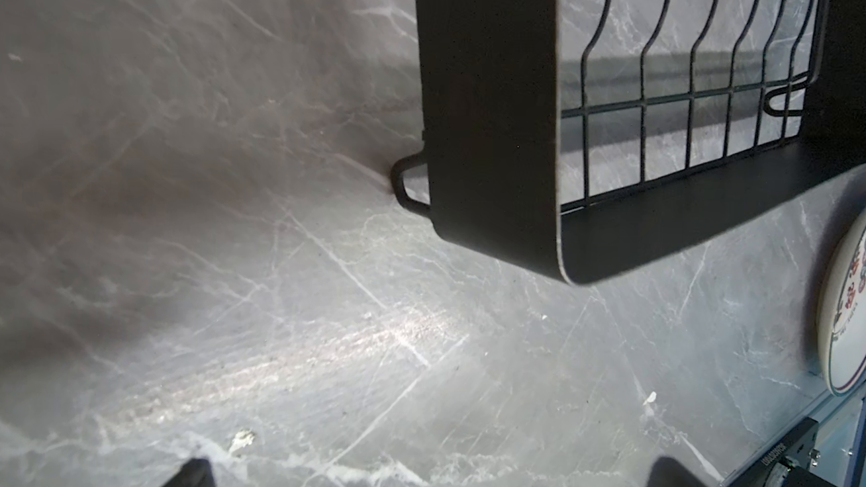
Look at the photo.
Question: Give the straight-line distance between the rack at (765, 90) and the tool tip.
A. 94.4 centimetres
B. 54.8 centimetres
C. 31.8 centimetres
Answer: C. 31.8 centimetres

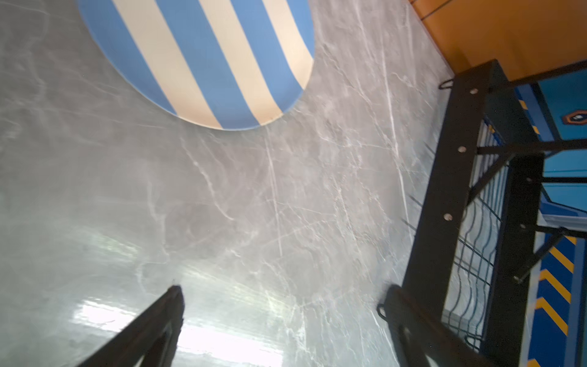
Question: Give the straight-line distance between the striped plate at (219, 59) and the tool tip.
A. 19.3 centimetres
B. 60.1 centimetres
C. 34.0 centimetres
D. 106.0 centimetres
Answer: A. 19.3 centimetres

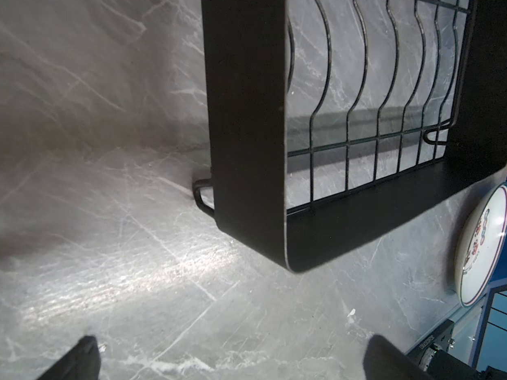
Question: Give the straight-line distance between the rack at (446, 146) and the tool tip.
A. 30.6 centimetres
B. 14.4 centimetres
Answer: A. 30.6 centimetres

